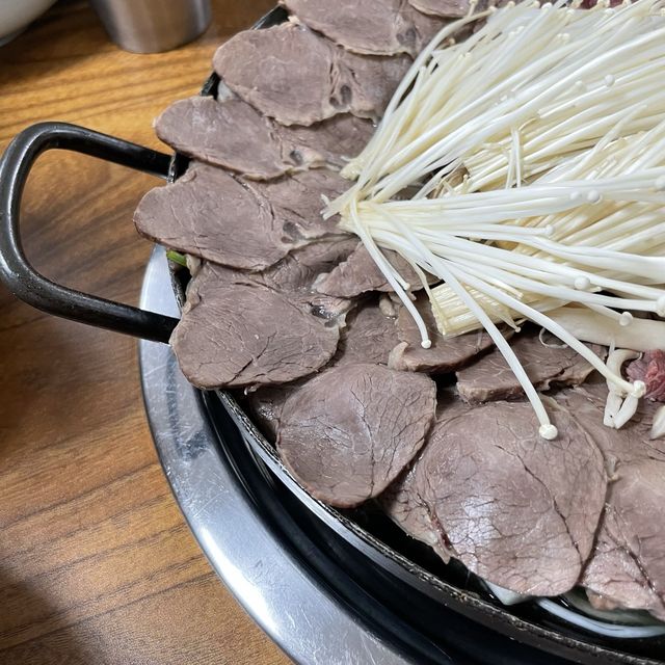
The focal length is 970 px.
The longest visible dimension of the sliced beef @ (257, 137) is 8.5 cm.
